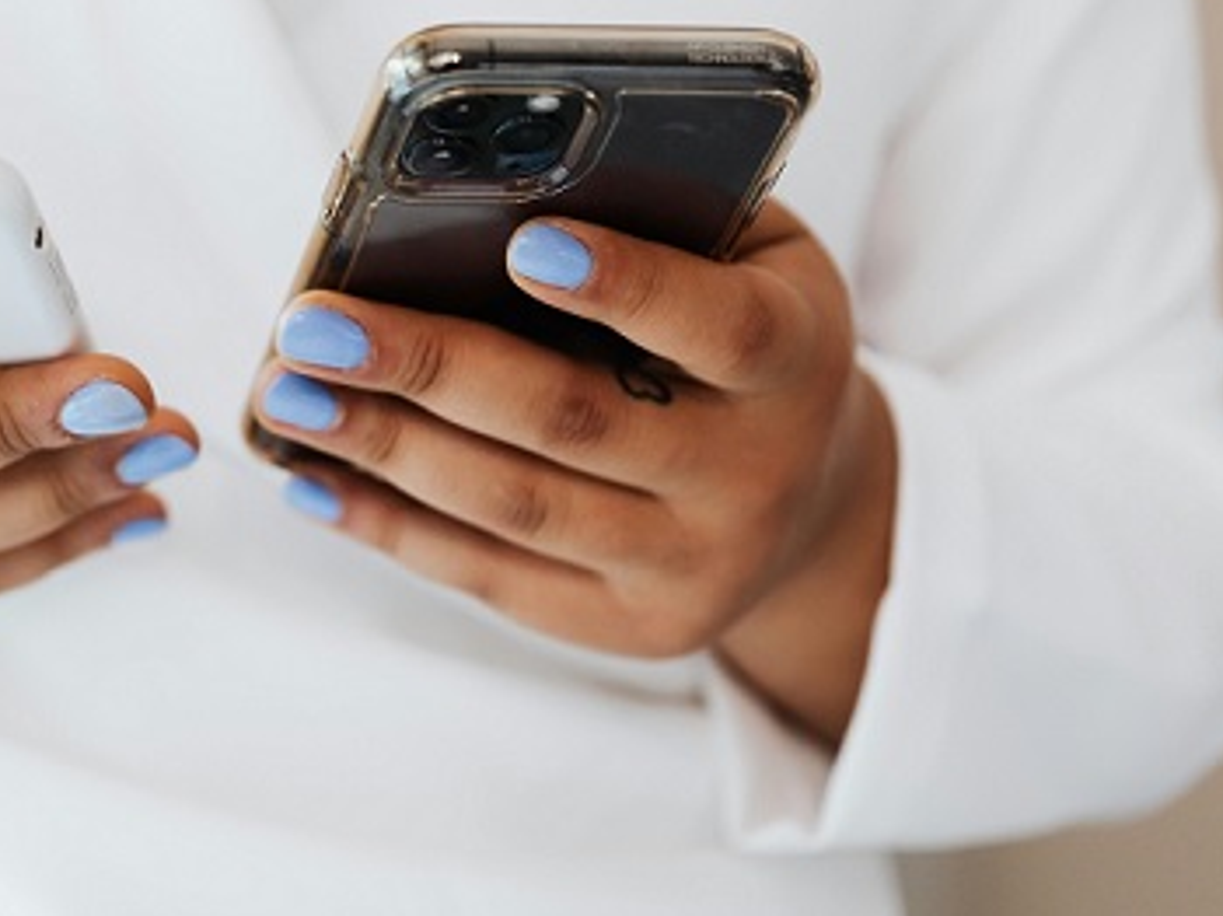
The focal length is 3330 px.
Input: Which is the more faraway one, the point at (504,82) or the point at (553,477)?
Output: The farther one is the point at (553,477).
Input: Quick one: depth of the black smartphone at pixel (550,159)? No need to be exact.
Output: The depth is 24 inches.
Input: Would you say the phone camera module at pixel (490,138) sits under 11 inches away from the camera?
Output: No
Input: Tell me how far into the scene the point at (700,169) sits, measured from the camera. No need to be exact.
Output: Approximately 24 inches.
Input: From the camera, how far is the point at (459,386)? No need to be exact.
Output: Approximately 25 inches.
